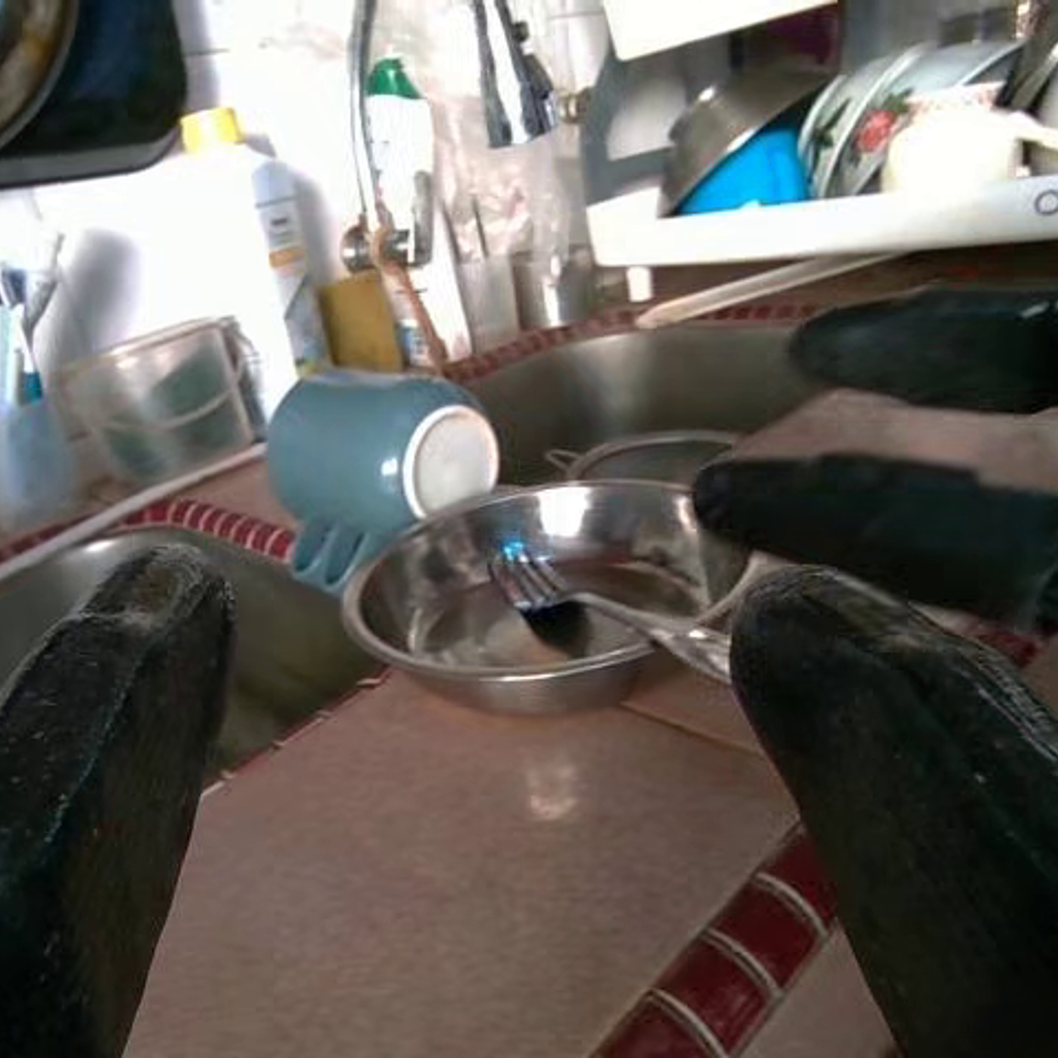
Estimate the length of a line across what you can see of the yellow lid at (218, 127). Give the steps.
Physical span ~ 4.1 cm
Edges: (181, 134), (240, 123)
Span in pixels = sqrt((240 - 181)**2 + (134 - 123)**2) = 60 px
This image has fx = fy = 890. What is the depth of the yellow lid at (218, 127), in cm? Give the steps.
Distance from the camera = focal length * physical span / span in pixels = 890 * 4.1 / 60 = 60.8 cm
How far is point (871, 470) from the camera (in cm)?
16.9
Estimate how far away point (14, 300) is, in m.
0.523
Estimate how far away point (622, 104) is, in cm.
90.7
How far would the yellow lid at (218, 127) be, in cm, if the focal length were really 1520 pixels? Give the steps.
Distance from the camera = focal length * physical span / span in pixels = 1520 * 4.1 / 60 = 103.9 cm
